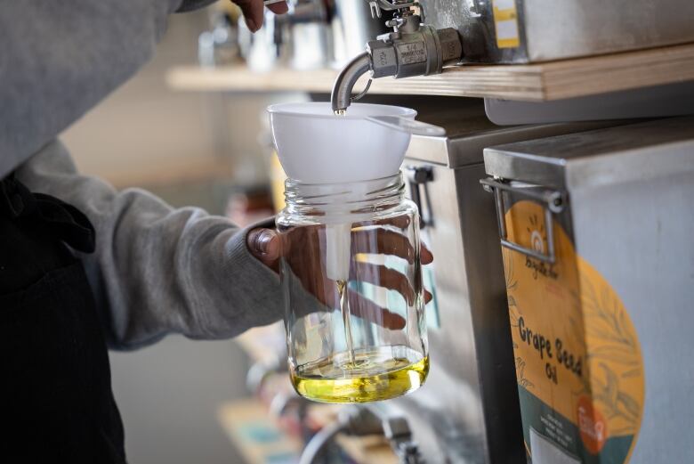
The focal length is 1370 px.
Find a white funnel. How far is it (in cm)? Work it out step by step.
Location: (342, 154)
Edges: (328, 277), (359, 104)
Span in the image = sqrt((359 - 328)**2 + (277 - 104)**2) = 176 px
Actual span ~ 14.1 cm
Depth = focal length * actual span / span in the image = 1370 * 14.1 / 176 = 109.8 cm
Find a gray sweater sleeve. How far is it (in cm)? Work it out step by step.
Location: (160, 261)
Edges: (20, 168), (265, 323)
Span in the image = sqrt((265 - 20)**2 + (323 - 168)**2) = 290 px
Actual span ~ 31.1 cm
Depth = focal length * actual span / span in the image = 1370 * 31.1 / 290 = 146.9 cm
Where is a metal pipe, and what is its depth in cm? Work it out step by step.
Location: (349, 81)
Edges: (333, 110), (366, 52)
Span in the image = sqrt((366 - 333)**2 + (110 - 52)**2) = 67 px
Actual span ~ 5.7 cm
Depth = focal length * actual span / span in the image = 1370 * 5.7 / 67 = 116.6 cm
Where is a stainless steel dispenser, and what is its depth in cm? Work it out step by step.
Location: (464, 295)
Edges: (464, 100), (466, 460)
Span in the image = sqrt((466 - 464)**2 + (460 - 100)**2) = 360 px
Actual span ~ 33.5 cm
Depth = focal length * actual span / span in the image = 1370 * 33.5 / 360 = 127.5 cm
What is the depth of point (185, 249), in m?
1.44
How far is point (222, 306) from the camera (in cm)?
144.1
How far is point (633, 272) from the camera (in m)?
1.07
